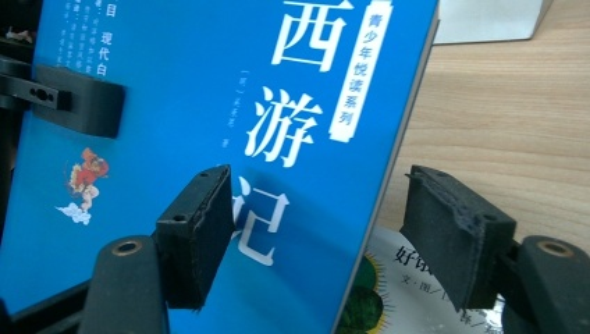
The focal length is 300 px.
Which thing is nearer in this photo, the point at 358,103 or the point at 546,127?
the point at 358,103

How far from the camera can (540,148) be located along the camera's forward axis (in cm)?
14.7

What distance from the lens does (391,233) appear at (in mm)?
144

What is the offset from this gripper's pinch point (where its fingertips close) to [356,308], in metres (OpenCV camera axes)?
(0.018, 0.054, 0.016)

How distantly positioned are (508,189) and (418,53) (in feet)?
0.310

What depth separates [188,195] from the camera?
0.232 ft

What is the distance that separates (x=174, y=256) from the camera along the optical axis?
0.204 feet

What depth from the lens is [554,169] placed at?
0.138 m

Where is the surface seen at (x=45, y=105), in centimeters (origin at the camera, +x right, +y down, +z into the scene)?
(-10.1, -2.5, 12.2)

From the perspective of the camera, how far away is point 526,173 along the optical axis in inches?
5.63

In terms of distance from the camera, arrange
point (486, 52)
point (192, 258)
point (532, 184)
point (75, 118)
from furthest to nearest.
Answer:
point (486, 52), point (532, 184), point (75, 118), point (192, 258)

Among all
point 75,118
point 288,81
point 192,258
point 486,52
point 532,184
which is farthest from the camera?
point 486,52

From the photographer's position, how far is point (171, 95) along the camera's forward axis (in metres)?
0.124

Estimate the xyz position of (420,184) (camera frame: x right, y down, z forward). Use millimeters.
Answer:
(37, 5, 88)

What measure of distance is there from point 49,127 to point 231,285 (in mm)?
136

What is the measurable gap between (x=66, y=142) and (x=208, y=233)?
0.133m

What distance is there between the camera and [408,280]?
0.412 ft

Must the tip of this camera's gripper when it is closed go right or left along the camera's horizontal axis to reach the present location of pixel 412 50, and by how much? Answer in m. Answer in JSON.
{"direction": "right", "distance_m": 0.027}

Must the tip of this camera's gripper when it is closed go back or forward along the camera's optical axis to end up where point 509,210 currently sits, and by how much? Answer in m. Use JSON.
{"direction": "forward", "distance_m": 0.024}

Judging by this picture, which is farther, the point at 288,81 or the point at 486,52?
the point at 486,52

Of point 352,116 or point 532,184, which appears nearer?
point 352,116

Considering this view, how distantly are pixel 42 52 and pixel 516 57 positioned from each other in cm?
27.9

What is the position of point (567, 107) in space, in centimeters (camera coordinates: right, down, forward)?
(13.9, -3.0, 15.3)

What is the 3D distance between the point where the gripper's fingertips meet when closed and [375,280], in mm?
54

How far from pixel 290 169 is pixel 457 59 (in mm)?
181

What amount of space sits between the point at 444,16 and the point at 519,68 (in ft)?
0.312

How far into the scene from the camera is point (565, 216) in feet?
0.411
